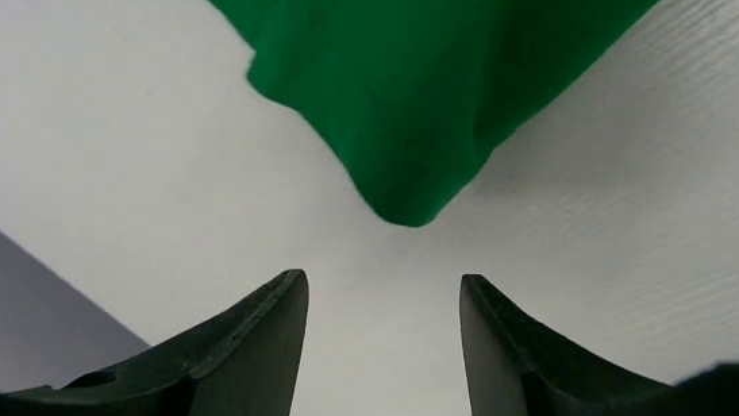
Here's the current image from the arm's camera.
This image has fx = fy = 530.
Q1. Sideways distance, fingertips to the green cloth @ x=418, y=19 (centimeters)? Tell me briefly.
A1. 0.9 centimeters to the right, approximately.

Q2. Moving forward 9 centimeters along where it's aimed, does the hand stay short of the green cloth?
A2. No.

